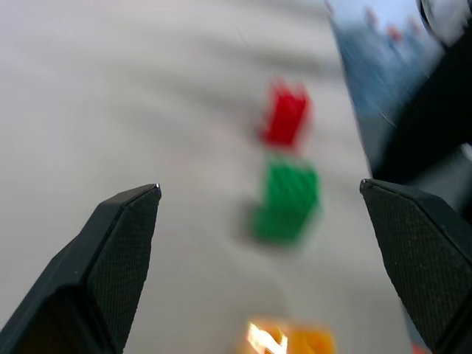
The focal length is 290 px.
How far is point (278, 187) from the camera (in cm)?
15.7
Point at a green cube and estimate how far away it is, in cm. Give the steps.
Position in the image: (290, 202)
Opposite edges: (263, 195), (316, 208)
Apparent size = sqrt((316 - 263)**2 + (208 - 195)**2) = 55 px
Actual size ~ 3.1 cm
Depth = focal length * actual size / apparent size = 290 * 3.1 / 55 = 16.3 cm
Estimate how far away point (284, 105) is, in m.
0.217
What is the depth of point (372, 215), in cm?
9.5
